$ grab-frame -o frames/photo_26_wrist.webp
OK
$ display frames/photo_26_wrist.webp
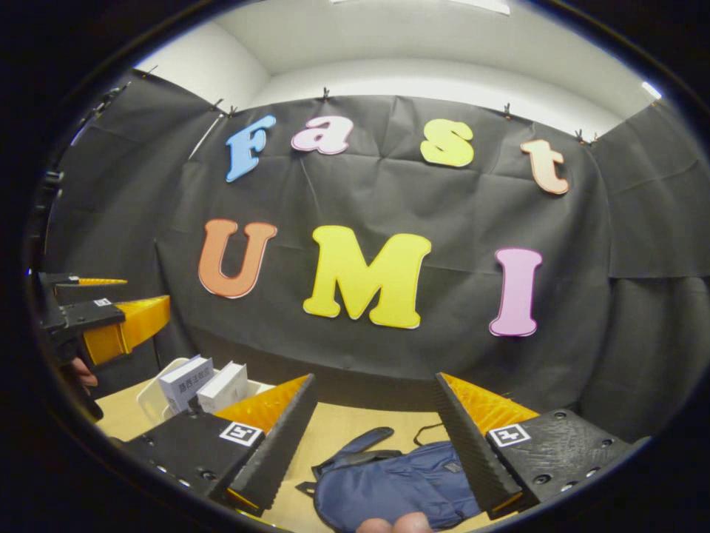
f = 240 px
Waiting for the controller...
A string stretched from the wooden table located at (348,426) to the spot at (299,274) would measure 56.8 cm.
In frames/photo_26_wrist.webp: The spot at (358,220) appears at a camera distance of 75.2 cm.
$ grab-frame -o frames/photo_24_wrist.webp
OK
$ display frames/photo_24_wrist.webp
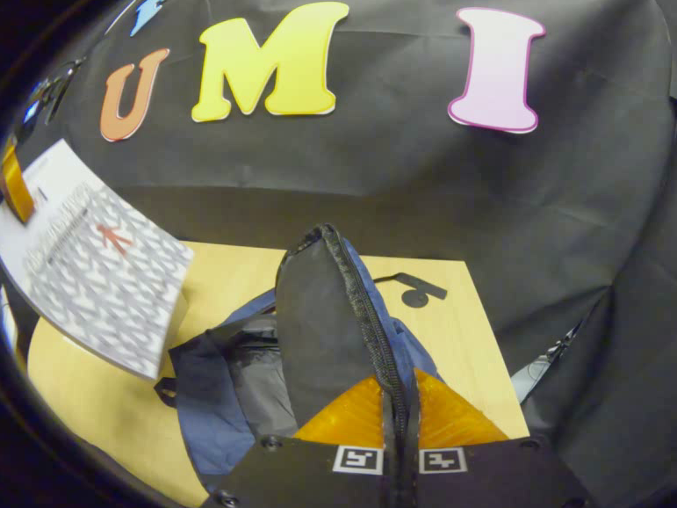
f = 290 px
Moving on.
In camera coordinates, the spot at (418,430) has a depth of 8.0 cm.
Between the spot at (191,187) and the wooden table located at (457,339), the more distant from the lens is the spot at (191,187).
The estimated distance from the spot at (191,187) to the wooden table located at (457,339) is 74.9 cm.
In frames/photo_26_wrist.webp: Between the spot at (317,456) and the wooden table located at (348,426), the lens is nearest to the spot at (317,456).
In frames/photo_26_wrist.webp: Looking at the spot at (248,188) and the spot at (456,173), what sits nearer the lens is the spot at (456,173).
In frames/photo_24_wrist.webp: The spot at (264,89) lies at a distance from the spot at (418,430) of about 65.4 cm.
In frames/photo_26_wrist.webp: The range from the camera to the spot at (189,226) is 84.7 cm.
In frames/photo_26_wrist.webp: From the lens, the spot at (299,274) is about 77.5 cm away.
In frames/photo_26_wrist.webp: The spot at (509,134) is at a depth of 67.9 cm.
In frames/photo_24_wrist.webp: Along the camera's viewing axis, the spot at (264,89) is 50.4 cm out.
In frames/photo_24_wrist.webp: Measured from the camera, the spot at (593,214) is 44.1 cm away.
